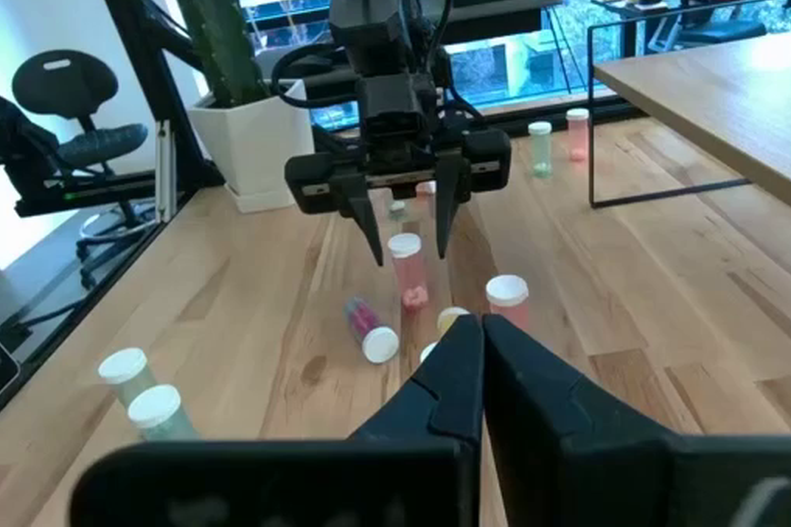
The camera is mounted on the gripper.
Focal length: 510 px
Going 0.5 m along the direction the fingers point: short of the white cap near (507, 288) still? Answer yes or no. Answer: No.
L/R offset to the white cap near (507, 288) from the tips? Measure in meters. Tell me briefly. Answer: For the white cap near (507, 288): 0.033 m right.
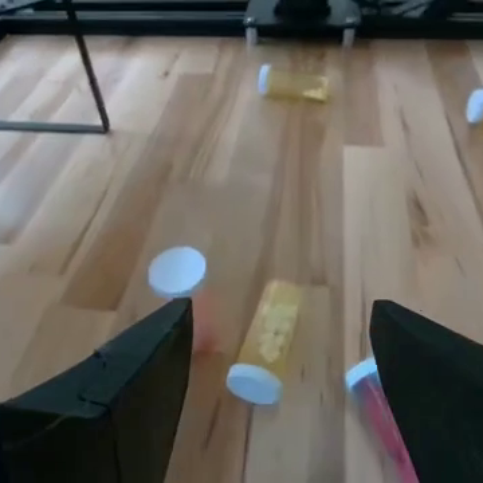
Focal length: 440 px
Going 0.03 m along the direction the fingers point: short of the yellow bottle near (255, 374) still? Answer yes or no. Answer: Yes.
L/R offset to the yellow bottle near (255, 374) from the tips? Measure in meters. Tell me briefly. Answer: For the yellow bottle near (255, 374): 0.008 m left.
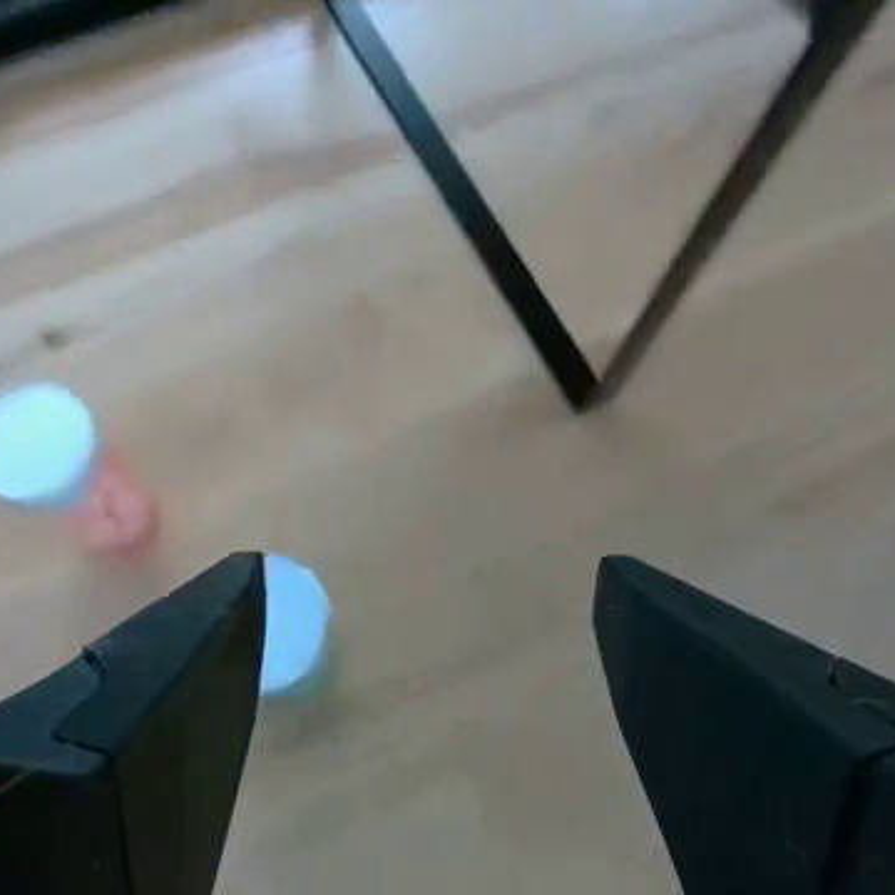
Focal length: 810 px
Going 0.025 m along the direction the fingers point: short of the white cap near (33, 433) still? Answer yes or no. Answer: Yes.
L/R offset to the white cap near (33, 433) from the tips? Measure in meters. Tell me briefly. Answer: For the white cap near (33, 433): 0.081 m left.
